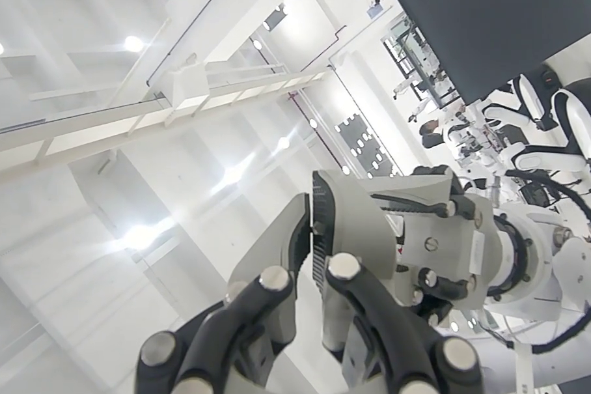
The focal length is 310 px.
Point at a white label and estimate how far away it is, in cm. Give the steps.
Position in the image: (476, 262)
Edge pixels: (474, 274), (479, 231)
Size in pixels = sqrt((479 - 474)**2 + (274 - 231)**2) = 43 px
True size ~ 2.7 cm
Distance = focal length * true size / size in pixels = 310 * 2.7 / 43 = 19.5 cm
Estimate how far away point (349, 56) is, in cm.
648.5
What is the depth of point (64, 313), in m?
2.770
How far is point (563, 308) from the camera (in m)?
0.273
